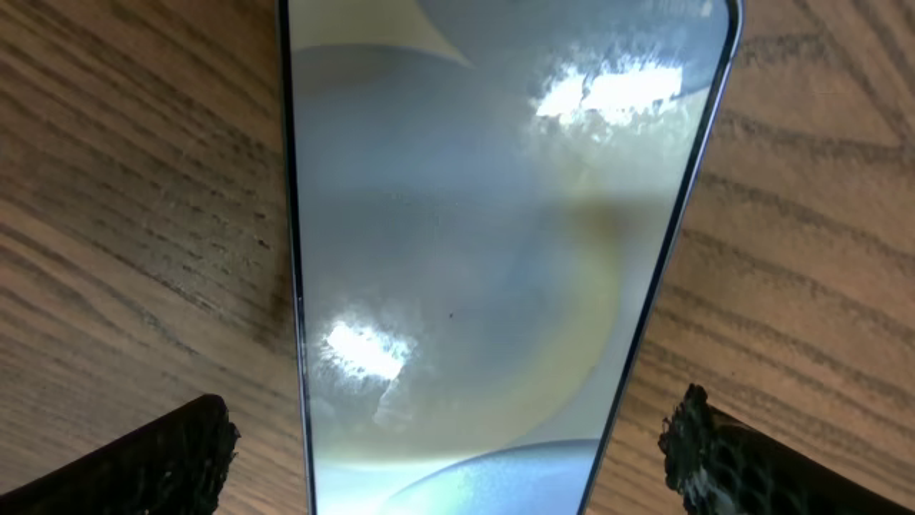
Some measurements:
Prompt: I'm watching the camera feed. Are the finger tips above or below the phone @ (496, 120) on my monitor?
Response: below

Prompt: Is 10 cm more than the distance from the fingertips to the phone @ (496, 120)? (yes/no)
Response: yes

